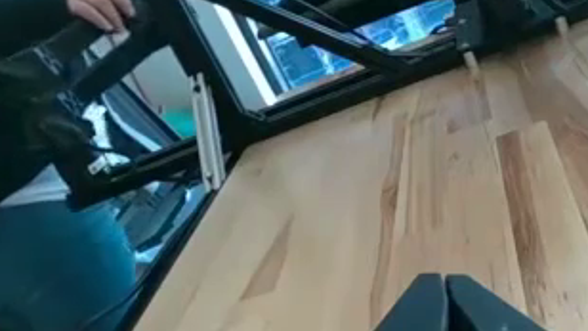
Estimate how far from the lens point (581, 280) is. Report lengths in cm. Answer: 31.9
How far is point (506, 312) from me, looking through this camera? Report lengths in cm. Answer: 8.3
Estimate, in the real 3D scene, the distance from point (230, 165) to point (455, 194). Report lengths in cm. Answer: 37.5
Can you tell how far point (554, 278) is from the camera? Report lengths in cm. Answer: 33.1
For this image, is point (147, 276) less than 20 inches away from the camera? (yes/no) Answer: no
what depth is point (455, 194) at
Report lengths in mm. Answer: 466
